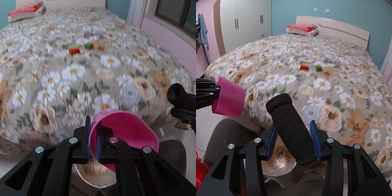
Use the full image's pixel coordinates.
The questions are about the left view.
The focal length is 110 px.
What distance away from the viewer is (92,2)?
4.656ft

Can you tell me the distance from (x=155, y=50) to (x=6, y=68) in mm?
795

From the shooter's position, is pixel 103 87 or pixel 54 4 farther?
pixel 54 4

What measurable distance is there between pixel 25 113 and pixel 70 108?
133 mm

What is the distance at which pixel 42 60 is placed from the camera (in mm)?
367

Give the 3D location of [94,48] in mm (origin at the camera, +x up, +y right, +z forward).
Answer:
(228, -14, 463)

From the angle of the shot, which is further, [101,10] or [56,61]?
[101,10]

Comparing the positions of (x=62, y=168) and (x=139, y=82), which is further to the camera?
(x=139, y=82)

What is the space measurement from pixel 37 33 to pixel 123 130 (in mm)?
794

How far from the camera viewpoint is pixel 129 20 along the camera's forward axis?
1.699 m

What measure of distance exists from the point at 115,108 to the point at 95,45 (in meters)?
0.345

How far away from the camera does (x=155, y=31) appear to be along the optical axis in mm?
1300

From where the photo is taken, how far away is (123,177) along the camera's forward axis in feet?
0.153

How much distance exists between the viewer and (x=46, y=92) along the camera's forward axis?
0.285 meters

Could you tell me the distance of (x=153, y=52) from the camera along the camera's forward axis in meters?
0.531

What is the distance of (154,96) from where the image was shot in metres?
0.328

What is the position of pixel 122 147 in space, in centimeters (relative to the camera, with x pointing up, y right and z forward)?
(-3.6, 1.8, 7.3)
